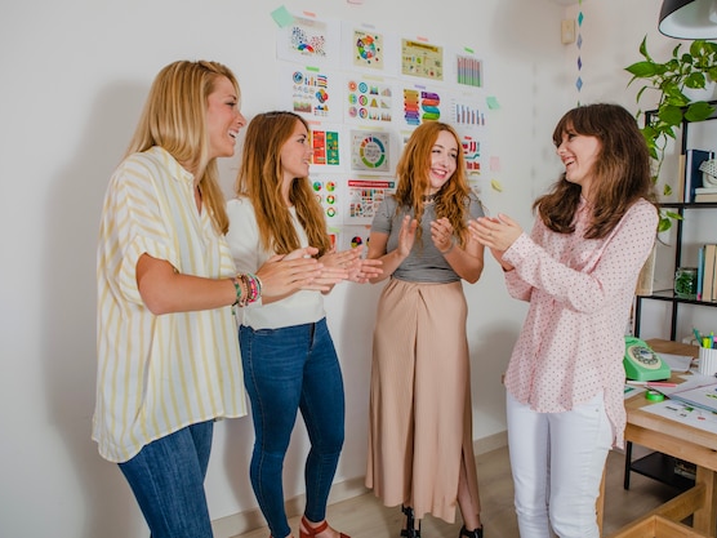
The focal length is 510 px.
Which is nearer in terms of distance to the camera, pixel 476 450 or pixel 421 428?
pixel 421 428

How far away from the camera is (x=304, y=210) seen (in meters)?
1.85

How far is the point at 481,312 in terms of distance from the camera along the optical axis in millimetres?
2909

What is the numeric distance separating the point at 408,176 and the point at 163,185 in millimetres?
1141

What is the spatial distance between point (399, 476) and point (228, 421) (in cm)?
72

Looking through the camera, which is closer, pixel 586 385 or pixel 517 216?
pixel 586 385

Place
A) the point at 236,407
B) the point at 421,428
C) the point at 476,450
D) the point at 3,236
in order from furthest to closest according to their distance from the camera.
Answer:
the point at 476,450 > the point at 421,428 > the point at 3,236 > the point at 236,407

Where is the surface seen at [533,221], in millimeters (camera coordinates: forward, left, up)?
(3112, -1052, 288)

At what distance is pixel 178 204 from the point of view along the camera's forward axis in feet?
3.68

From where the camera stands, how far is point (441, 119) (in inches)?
103

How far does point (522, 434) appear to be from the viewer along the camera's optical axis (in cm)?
155

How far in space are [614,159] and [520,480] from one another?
0.98m

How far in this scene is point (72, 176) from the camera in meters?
1.71

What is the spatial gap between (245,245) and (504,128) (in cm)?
187

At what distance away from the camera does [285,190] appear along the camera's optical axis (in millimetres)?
1820

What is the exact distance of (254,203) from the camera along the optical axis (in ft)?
5.66

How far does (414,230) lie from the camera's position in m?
1.85

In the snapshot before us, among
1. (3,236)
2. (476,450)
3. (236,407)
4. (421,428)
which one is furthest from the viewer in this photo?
(476,450)

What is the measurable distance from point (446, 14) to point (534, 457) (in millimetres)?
2143

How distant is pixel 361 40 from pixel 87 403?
1871mm

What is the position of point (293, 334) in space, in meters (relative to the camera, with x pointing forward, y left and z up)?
(1.72, 0.22, -0.22)

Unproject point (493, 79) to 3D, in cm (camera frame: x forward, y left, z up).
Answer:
(282, -74, 104)

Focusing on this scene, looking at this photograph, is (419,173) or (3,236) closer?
(3,236)
